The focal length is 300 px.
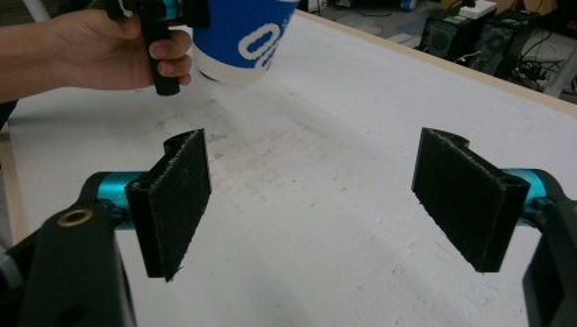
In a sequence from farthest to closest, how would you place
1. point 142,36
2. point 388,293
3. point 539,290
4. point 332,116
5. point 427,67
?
point 427,67 → point 332,116 → point 142,36 → point 388,293 → point 539,290

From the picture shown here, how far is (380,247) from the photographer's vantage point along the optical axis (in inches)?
8.58

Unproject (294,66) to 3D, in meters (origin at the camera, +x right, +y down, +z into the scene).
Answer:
(0.009, -0.144, 0.440)

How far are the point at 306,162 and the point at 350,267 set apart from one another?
111 mm

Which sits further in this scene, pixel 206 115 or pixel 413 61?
pixel 413 61

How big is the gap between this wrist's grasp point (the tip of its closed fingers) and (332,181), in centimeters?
15.8

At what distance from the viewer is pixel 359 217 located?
0.781 feet

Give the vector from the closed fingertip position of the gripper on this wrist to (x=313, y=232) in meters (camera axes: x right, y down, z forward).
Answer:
(0.011, 0.047, 0.117)

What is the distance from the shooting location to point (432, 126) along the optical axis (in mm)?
323

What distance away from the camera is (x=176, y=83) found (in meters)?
0.288

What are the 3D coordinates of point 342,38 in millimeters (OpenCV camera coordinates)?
(93, -215, 513)

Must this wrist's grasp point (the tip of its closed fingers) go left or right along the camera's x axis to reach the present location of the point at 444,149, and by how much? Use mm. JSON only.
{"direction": "right", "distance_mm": 40}

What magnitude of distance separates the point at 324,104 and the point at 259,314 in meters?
0.249

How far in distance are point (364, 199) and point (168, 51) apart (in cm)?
21.3

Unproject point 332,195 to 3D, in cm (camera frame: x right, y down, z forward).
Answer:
(3.8, 2.8, 25.5)

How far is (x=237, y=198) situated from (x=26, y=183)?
0.205 metres

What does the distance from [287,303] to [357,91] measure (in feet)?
0.908

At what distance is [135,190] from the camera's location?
6.8 centimetres

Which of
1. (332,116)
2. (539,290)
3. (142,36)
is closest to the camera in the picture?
(539,290)

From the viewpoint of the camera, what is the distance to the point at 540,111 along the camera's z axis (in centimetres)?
33.9

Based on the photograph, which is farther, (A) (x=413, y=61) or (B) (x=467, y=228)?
(A) (x=413, y=61)

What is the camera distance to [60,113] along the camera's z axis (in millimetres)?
362

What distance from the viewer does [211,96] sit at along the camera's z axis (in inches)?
15.04

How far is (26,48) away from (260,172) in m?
0.226

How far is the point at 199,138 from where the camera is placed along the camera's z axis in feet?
0.331

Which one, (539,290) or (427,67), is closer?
(539,290)

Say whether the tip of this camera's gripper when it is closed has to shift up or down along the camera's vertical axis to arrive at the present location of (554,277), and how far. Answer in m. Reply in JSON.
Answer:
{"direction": "down", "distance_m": 0.018}
